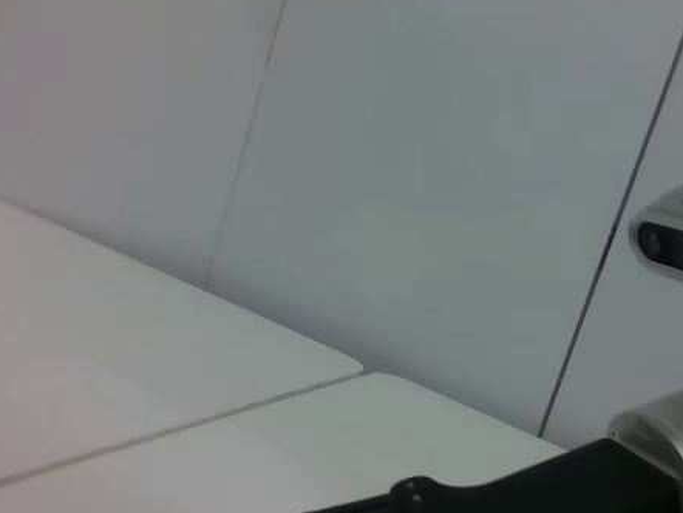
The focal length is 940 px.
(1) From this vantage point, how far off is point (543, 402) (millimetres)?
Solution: 865 millimetres.
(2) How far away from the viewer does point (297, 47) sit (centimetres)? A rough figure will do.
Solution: 95 centimetres.
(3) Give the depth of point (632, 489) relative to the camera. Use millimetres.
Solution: 349 millimetres.
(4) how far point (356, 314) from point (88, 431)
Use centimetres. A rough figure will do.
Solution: 40 centimetres.
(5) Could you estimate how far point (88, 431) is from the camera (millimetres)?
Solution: 573 millimetres.
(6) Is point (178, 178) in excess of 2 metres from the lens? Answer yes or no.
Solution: No.
